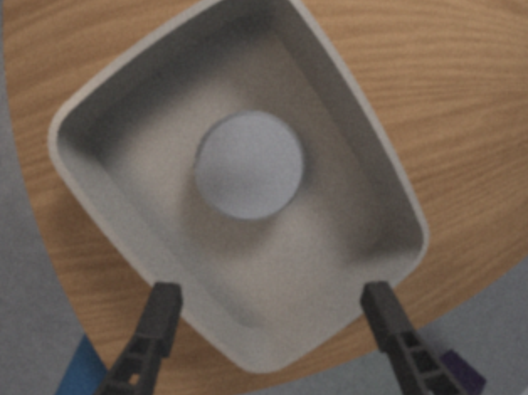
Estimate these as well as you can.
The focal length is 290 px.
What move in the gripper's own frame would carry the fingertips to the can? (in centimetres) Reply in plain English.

The move that takes the tool tip to the can, in its own frame, is 1.0 cm to the left, 1.5 cm up and 12.1 cm forward.

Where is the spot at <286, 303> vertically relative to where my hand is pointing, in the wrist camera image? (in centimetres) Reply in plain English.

Measured in the wrist cam image, the spot at <286, 303>'s vertical distance from the end effector's aim line is 13.5 cm down.

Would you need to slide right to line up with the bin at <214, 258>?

No

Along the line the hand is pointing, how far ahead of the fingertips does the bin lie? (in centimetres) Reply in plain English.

The remaining forward travel before the fingers are even with the bin is 13.4 cm.

